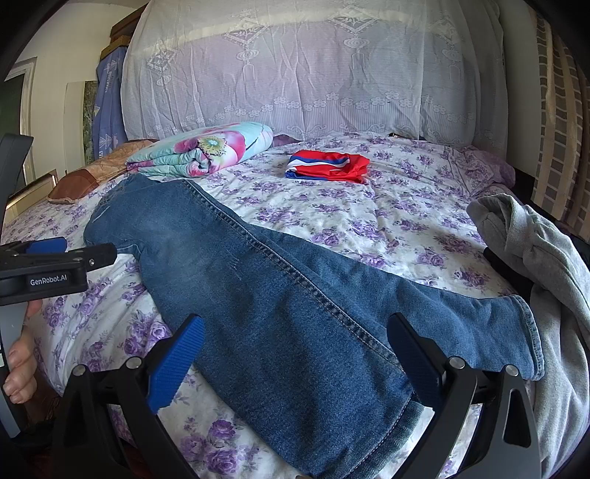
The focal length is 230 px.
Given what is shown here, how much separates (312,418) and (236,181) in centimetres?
54.5

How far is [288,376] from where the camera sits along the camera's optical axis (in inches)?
5.24

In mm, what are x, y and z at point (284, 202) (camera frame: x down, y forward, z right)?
(-95, 438, -23)

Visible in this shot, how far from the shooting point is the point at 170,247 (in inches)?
10.53

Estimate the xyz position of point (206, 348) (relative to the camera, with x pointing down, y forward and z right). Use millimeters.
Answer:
(75, 157, -70)

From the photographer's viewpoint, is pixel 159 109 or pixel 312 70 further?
pixel 159 109

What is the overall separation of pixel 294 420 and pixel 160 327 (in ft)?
0.47

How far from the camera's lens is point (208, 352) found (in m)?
0.15

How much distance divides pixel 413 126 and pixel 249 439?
0.93 m

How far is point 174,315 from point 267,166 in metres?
0.63

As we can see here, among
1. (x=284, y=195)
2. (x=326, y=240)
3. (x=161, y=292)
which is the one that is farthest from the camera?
(x=284, y=195)

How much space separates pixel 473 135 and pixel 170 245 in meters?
1.04

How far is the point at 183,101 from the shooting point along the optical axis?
81.2 cm

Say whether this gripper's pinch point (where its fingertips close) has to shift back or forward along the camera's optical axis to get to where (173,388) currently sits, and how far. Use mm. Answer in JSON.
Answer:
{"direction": "back", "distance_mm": 61}

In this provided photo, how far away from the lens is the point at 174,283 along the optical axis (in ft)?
0.72

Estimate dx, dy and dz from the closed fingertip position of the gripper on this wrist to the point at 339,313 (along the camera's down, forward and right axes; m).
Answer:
(0.012, 0.042, 0.032)

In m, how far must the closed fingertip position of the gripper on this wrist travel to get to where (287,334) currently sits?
0.04

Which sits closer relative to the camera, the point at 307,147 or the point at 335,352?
the point at 335,352

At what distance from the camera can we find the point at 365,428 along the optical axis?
0.10m

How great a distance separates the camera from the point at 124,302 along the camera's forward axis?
0.20 meters

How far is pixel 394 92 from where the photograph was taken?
619 millimetres

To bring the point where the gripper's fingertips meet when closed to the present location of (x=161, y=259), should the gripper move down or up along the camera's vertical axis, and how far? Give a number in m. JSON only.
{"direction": "up", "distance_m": 0.026}

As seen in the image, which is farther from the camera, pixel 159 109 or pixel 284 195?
pixel 159 109

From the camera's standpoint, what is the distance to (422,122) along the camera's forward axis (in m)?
0.65

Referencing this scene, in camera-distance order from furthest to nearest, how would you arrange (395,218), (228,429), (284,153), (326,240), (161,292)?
(284,153), (395,218), (326,240), (161,292), (228,429)

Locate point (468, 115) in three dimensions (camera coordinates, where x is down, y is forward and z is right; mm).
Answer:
(-529, 575, 672)

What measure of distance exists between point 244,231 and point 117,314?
0.17 m
